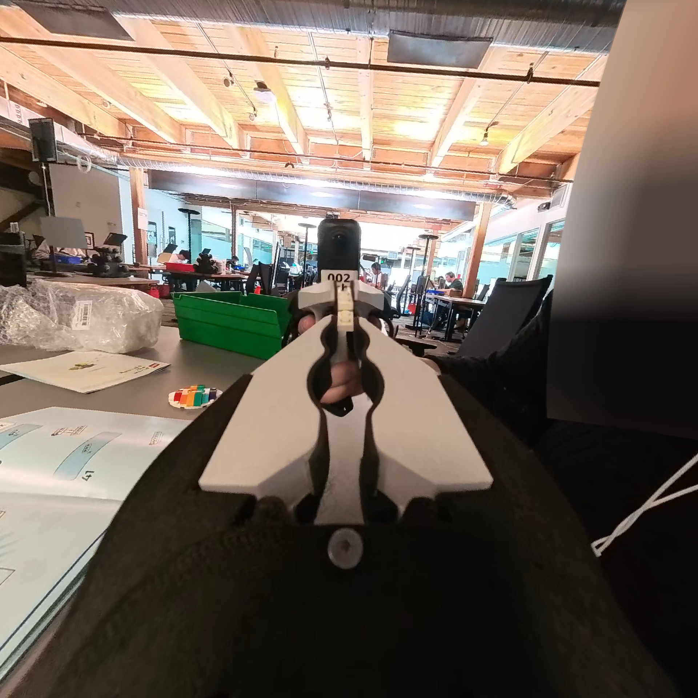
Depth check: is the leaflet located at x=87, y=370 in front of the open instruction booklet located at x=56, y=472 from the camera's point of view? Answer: nope
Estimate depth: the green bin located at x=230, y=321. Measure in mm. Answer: I'd estimate 585 mm.
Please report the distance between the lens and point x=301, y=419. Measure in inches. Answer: Depth: 3 in.
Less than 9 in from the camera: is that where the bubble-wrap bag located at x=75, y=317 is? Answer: nope
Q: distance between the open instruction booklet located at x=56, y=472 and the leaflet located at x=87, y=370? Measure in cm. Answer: approx 28 cm
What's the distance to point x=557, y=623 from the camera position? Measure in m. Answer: It's roughly 0.04 m from the lens.
